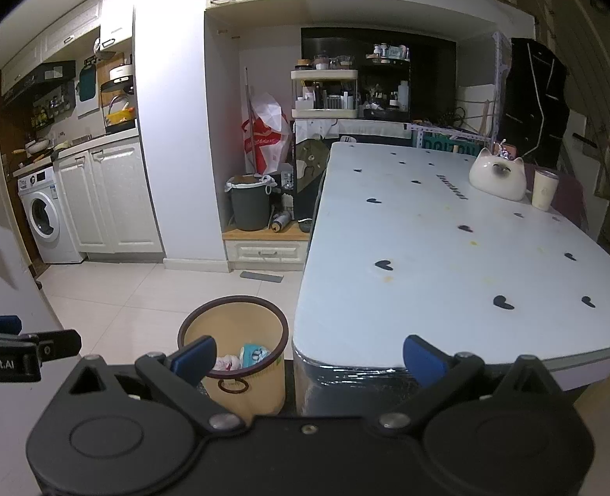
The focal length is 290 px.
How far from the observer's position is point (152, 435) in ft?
0.144

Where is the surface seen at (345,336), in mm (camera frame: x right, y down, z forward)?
(38, 83, 264)

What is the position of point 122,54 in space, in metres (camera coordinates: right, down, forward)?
(-1.335, -1.443, 1.454)

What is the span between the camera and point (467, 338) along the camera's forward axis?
249 millimetres

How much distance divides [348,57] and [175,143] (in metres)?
0.980

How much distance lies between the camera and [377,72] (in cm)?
124.5

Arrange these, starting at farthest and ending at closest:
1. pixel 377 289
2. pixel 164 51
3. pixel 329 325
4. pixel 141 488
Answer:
pixel 164 51
pixel 377 289
pixel 329 325
pixel 141 488

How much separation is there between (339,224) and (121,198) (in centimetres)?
162.0

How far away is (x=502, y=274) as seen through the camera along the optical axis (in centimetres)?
34.4

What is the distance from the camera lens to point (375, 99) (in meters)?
1.301

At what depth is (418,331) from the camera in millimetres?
263

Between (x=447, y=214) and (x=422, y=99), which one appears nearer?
(x=447, y=214)

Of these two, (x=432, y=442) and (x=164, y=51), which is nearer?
(x=432, y=442)

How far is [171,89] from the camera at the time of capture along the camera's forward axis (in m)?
1.190

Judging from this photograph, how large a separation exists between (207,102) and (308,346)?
1347 mm

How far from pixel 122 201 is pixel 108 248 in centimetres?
42.2

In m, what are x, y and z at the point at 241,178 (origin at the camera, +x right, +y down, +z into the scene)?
(-0.354, -0.390, 1.572)

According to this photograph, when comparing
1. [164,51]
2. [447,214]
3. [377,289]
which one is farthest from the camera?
[164,51]

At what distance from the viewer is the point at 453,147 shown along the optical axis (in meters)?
1.244

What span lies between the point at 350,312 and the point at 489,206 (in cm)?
51.7

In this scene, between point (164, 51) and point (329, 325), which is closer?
point (329, 325)

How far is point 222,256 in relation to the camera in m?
1.645

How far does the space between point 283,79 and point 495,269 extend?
5.398 feet
